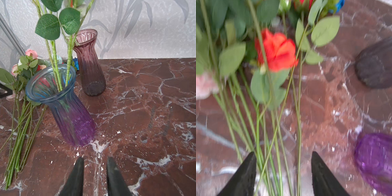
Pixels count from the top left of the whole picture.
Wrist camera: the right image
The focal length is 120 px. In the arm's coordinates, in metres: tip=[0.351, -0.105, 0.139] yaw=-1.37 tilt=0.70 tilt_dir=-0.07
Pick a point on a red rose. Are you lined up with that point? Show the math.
Red rose: pixel (275, 50)
Spot straight below the gripper: (267, 135)
Error right in the picture: about 0.003 m
Error up in the picture: about 0.126 m
Picture right, in the arm's axes = (cos(yaw), sin(yaw)) = (cos(-1.37), sin(-1.37)) = (0.199, -0.980)
Picture up, in the arm's axes = (-sin(yaw), cos(yaw)) = (0.980, 0.199)
Move = error right * picture right + error up * picture up = 0.003 * (0.199, -0.980) + 0.126 * (0.980, 0.199) = (0.124, 0.022) m
Target = tip + move = (0.351, -0.105) + (0.124, 0.022) = (0.475, -0.083) m
Distance to move = sqrt(0.124^2 + 0.022^2) = 0.126 m
Lined up (within 0.02 m)? 0.126 >= 0.02, so no
